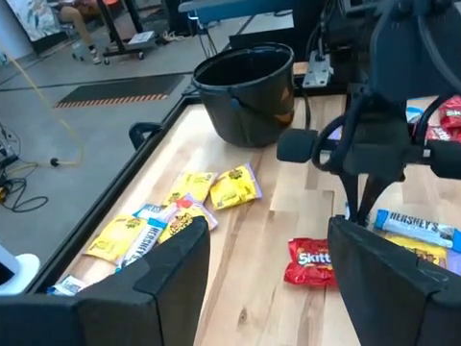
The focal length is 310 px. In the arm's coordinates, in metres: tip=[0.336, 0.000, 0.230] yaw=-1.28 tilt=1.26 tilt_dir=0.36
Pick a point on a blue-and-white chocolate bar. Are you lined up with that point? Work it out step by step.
Blue-and-white chocolate bar: pixel (438, 234)
Spot straight below the gripper: below the image
Gap right in the image ~ 0.169 m
Gap up in the image ~ 0.157 m
Image right, in the arm's axes = (cos(yaw), sin(yaw)) = (cos(-1.28), sin(-1.28)) = (0.287, -0.958)
Image up, in the arm's axes = (-sin(yaw), cos(yaw)) = (0.958, 0.287)
Move = gap right * image right + gap up * image up = 0.169 * (0.287, -0.958) + 0.157 * (0.958, 0.287) = (0.199, -0.117) m
Goal = tip + move = (0.336, 0.000) + (0.199, -0.117) = (0.535, -0.117) m
Length of the move = sqrt(0.199**2 + (-0.117)**2) = 0.231 m
Lined up (within 0.02 m)? 0.231 >= 0.02, so no
